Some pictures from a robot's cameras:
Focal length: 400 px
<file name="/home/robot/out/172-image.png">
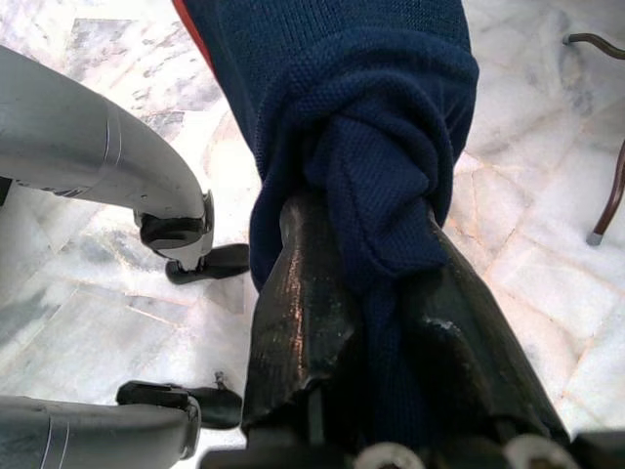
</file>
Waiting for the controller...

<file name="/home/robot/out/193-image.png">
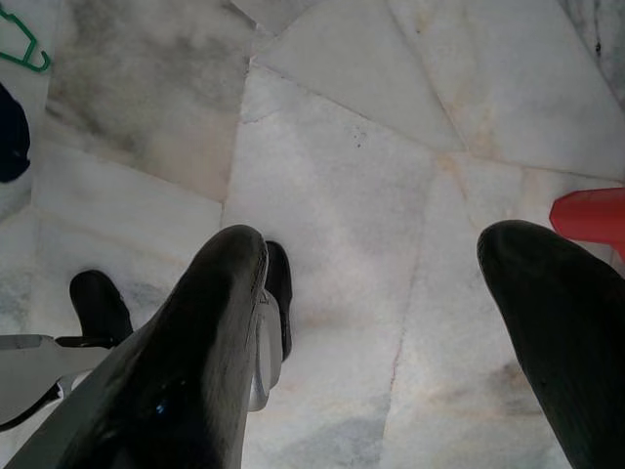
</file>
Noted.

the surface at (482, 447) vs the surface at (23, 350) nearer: The surface at (23, 350).
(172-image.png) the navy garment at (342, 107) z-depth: 68 mm.
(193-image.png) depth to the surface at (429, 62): 605 mm.
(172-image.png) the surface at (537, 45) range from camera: 1024 mm.
